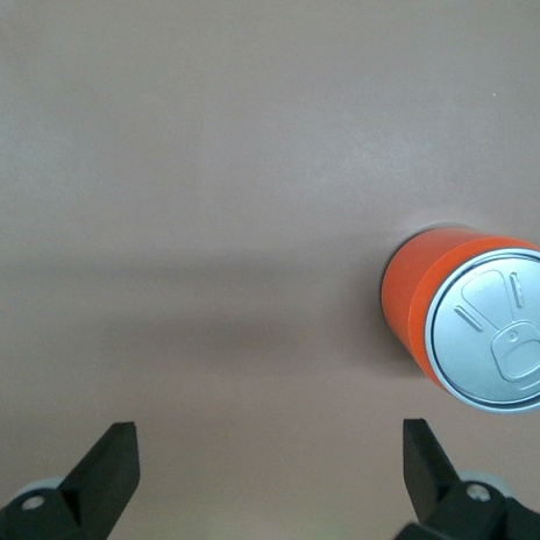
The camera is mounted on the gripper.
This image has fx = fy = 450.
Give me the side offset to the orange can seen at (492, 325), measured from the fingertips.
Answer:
Right: 20.1 cm
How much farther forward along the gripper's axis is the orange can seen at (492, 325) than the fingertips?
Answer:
27.0 cm
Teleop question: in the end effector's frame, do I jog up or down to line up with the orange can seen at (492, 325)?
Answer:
Down
